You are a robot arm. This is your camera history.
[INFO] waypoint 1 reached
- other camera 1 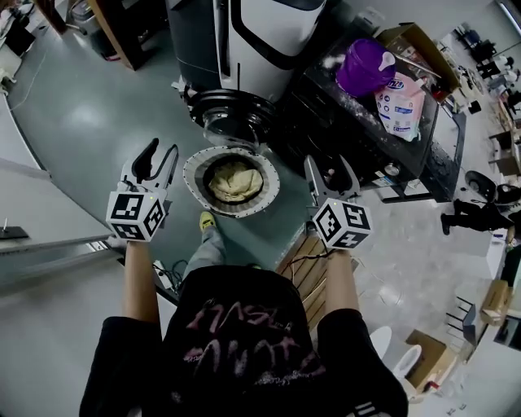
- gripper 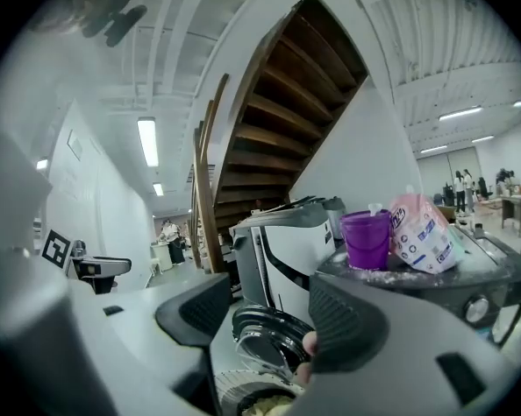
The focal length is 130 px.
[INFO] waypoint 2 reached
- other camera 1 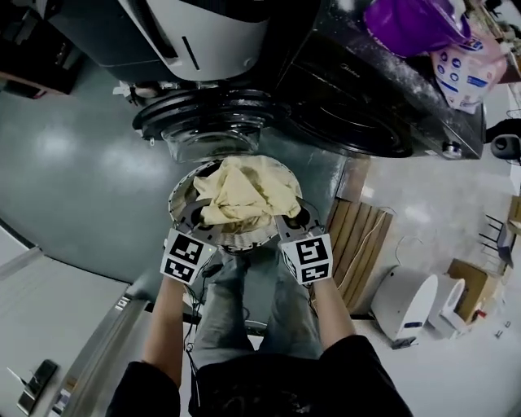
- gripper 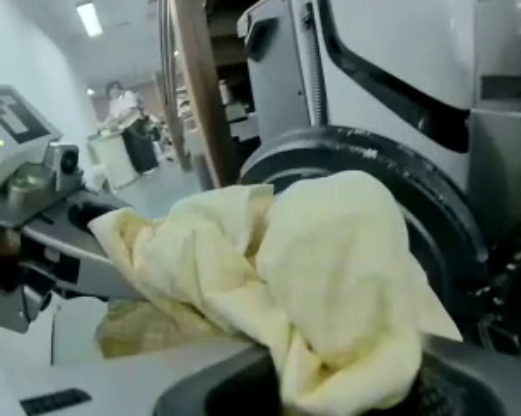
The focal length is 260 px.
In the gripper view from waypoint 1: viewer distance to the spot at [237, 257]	3 ft.
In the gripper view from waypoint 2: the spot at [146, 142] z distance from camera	13 ft.
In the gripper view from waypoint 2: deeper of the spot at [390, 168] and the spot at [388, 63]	The spot at [388, 63].
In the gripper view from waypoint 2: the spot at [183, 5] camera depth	4 ft.
